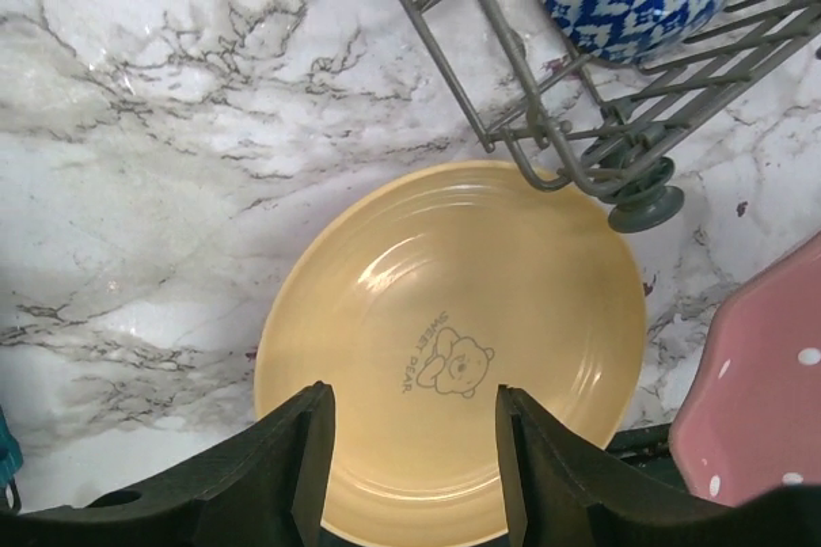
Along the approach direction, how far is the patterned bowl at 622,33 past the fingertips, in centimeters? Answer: Estimated 17.4 centimeters.
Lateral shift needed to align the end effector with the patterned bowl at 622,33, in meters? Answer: It's 0.089 meters right.
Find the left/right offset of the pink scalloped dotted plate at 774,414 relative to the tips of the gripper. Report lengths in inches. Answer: Close to 4.4 inches right.
